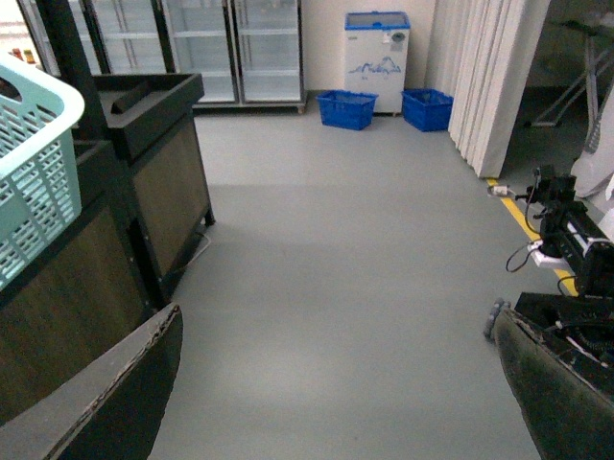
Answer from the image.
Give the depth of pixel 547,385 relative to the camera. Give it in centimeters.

8.0 centimeters

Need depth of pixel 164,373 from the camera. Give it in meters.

0.088 meters

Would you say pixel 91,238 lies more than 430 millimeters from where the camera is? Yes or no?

yes

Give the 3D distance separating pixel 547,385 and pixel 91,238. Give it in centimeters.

101.3 centimeters

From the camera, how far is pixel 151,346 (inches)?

3.2 inches

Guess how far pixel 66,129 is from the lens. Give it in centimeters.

38.2 centimeters

